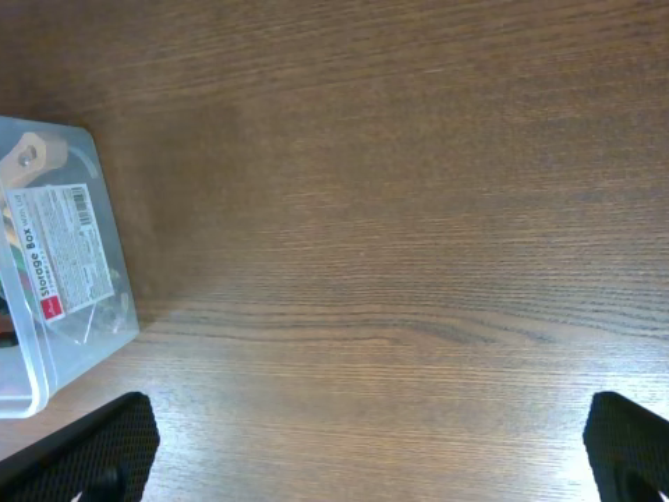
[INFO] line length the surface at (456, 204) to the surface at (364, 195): 5.8 cm
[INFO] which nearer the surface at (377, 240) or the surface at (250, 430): the surface at (377, 240)
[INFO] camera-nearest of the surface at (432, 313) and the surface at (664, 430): the surface at (664, 430)
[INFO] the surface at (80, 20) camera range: 32.5 cm
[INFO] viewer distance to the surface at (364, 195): 29.0 cm
